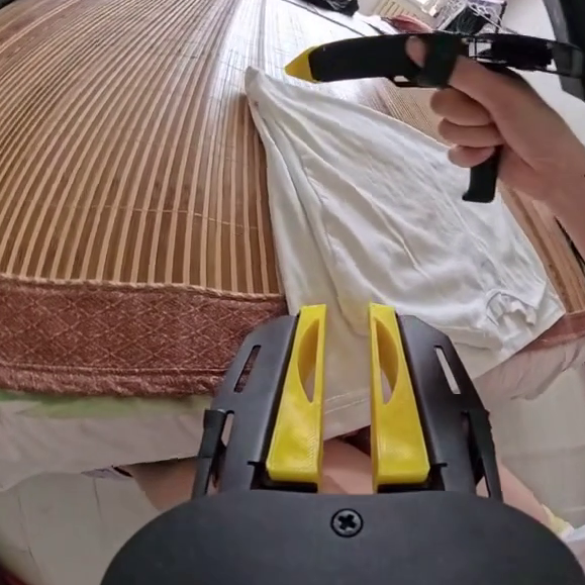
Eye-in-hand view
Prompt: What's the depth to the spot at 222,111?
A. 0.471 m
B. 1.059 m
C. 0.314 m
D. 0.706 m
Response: A

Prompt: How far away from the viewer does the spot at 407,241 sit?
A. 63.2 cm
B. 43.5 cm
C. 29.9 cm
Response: B

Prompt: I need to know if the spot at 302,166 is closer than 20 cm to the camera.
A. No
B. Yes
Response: A

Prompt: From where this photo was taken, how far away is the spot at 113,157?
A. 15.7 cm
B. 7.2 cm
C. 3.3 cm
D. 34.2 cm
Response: D

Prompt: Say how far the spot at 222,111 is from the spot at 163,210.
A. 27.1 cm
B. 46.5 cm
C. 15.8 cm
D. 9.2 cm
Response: A

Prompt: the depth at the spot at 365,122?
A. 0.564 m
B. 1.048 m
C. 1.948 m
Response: A

